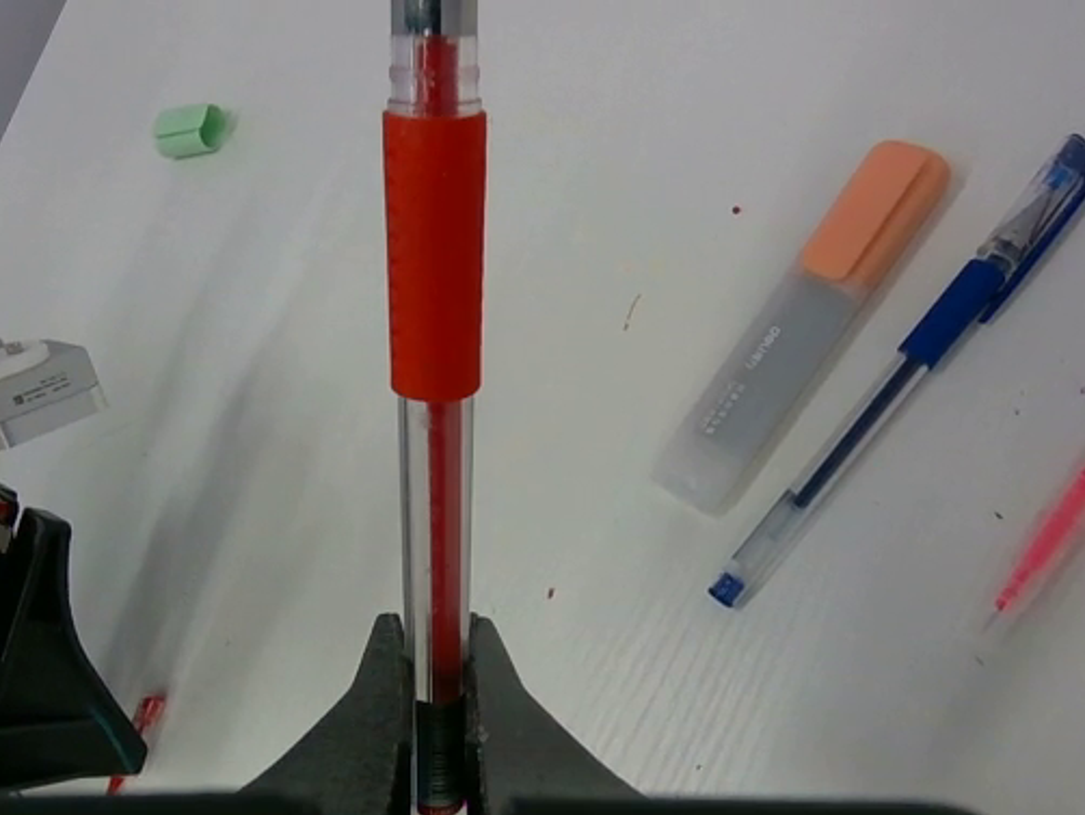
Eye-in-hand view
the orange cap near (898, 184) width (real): 1 inch
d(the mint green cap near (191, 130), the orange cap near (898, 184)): 13 inches
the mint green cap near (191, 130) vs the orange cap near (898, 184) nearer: the orange cap
